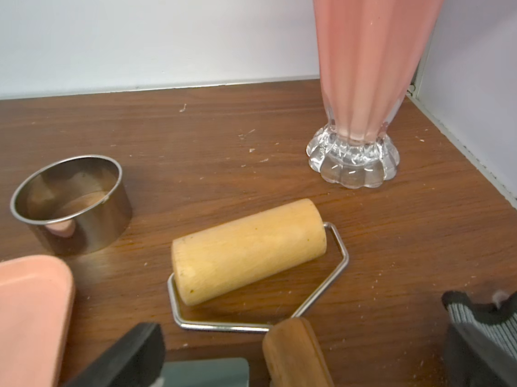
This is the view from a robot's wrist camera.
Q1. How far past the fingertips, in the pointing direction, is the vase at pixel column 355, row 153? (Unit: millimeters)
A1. 205 mm along the approach axis.

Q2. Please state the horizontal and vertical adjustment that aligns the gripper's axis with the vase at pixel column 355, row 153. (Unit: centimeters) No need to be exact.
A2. The in-plane displacement from the gripper axis to the vase at pixel column 355, row 153 amounts to 6 cm right and 3 cm down.

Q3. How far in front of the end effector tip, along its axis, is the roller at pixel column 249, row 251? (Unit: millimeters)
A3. Still 84 mm.

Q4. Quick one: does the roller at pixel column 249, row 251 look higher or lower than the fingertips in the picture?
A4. The roller at pixel column 249, row 251 is higher in the picture.

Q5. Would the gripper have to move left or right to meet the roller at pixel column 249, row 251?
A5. Left, I think.

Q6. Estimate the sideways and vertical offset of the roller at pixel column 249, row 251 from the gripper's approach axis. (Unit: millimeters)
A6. Move the gripper 25 mm left and 40 mm down.

